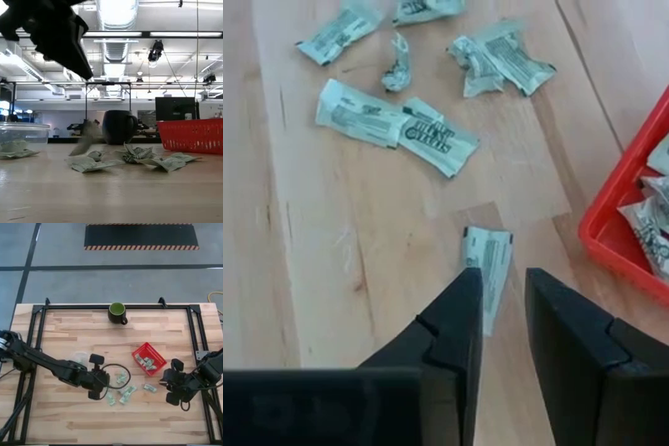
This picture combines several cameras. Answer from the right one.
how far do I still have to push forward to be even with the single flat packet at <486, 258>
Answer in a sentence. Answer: Counting only the direction the gripper points, the single flat packet at <486, 258> is ahead of the jaw tips by 0.120 m.
